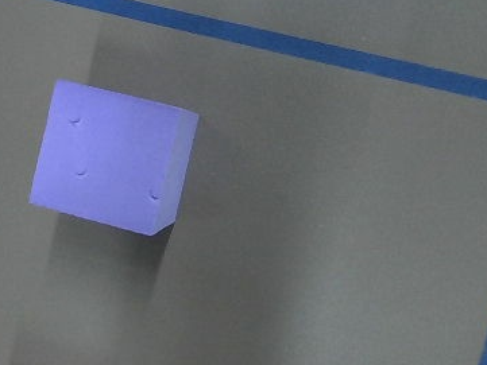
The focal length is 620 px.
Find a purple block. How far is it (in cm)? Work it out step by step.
Location: (109, 156)
Edges: (98, 223), (128, 96)
Apparent size = sqrt((128 - 98)**2 + (223 - 96)**2) = 130 px
Actual size ~ 6.0 cm
Distance = focal length * actual size / apparent size = 620 * 6.0 / 130 = 28.6 cm
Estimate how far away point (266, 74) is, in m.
0.328
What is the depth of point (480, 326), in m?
0.312
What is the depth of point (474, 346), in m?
0.313
